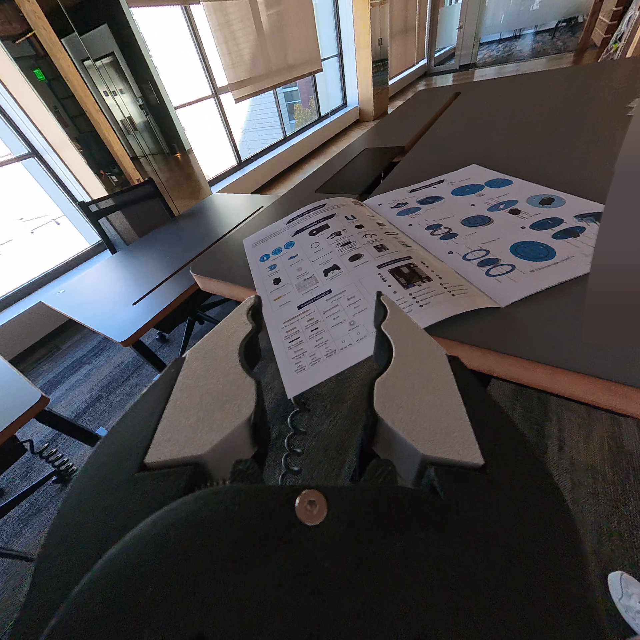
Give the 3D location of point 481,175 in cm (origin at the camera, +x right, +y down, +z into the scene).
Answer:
(25.7, -23.0, 42.8)

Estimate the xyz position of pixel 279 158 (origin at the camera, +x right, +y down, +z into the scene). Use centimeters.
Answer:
(-63.2, -252.0, 419.0)

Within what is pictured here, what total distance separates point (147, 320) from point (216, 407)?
1.15 m

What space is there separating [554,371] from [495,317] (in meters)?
0.06

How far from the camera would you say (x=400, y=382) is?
8.1 cm

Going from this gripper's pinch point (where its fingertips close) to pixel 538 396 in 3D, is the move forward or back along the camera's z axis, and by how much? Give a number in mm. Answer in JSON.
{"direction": "forward", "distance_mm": 1148}

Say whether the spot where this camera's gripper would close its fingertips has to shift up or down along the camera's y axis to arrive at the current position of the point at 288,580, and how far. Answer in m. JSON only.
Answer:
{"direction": "down", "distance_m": 0.055}

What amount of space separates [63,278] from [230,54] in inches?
125.59

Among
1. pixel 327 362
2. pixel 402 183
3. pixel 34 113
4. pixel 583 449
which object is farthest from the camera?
pixel 34 113

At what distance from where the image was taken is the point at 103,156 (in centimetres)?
207.1

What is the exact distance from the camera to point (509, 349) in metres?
0.21

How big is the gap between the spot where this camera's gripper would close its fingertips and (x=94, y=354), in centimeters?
270.3

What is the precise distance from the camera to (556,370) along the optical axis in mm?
193

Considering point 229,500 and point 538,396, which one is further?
point 538,396

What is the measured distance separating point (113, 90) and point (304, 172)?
8.889 ft

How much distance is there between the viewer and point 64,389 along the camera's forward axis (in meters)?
1.94

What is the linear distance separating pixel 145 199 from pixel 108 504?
6.945 ft

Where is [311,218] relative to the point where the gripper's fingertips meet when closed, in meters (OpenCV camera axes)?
(-0.011, -0.133, 0.235)

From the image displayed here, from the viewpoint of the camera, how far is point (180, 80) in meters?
3.03

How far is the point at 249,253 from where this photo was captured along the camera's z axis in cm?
38.2

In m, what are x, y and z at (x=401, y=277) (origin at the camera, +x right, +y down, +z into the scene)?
(0.080, -0.042, 0.264)

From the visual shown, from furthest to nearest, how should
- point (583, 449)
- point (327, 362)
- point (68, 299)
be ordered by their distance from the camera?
point (68, 299) → point (583, 449) → point (327, 362)

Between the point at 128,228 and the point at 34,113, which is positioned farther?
the point at 34,113

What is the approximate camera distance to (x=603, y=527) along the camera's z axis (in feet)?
3.13

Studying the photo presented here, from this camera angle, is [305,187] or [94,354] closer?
[305,187]

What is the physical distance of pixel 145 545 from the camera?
0.04 meters

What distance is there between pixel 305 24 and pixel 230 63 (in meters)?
1.88
